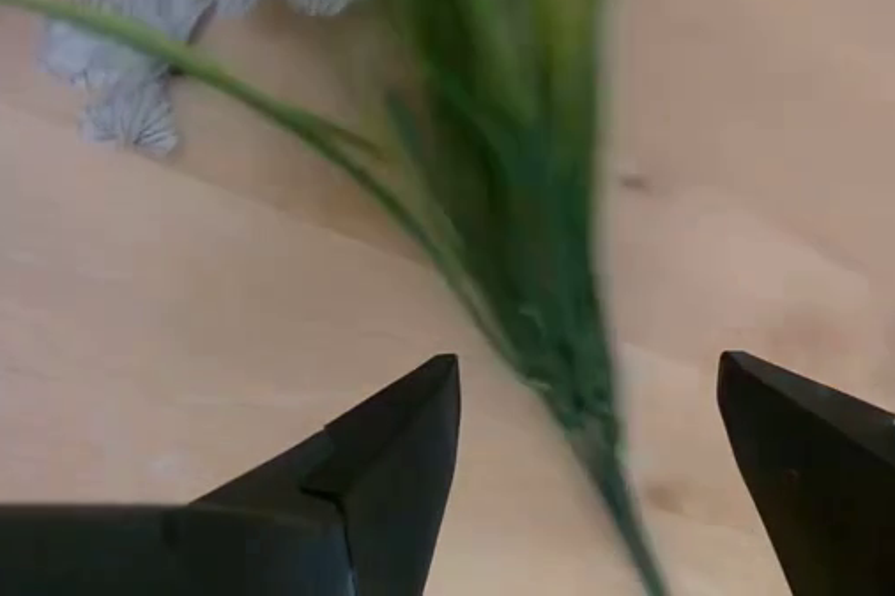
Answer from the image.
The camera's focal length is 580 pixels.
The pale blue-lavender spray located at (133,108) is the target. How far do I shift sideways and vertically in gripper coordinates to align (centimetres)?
left 9.0 cm, then up 5.0 cm
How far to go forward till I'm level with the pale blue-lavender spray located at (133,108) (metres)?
around 0.021 m
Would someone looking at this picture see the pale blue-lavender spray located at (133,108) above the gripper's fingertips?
yes
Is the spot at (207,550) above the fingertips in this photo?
no
